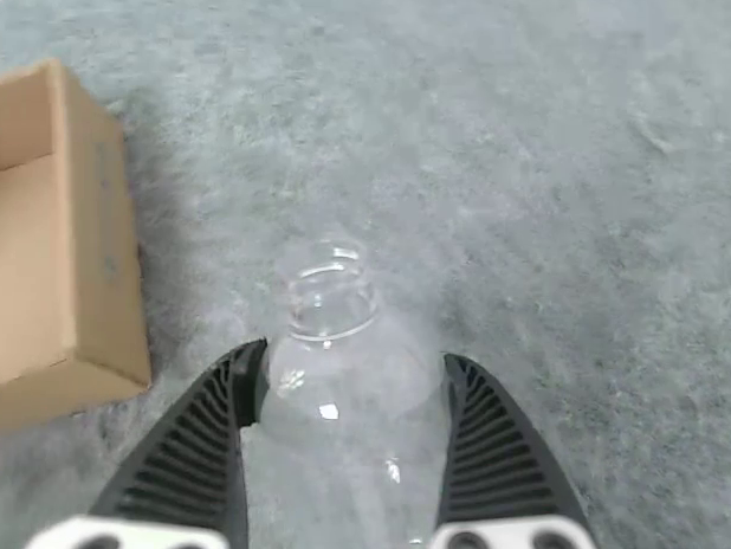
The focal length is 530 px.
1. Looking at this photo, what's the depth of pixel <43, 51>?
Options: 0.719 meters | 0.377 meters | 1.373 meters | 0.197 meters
0.377 meters
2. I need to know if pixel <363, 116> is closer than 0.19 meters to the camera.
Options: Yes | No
No
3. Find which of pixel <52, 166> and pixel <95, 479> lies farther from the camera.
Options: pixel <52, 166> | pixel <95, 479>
pixel <52, 166>
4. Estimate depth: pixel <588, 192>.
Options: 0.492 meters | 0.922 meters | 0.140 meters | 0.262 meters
0.262 meters
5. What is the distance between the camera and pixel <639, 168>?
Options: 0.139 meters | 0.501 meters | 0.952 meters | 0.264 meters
0.264 meters
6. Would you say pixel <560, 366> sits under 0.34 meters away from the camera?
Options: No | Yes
Yes
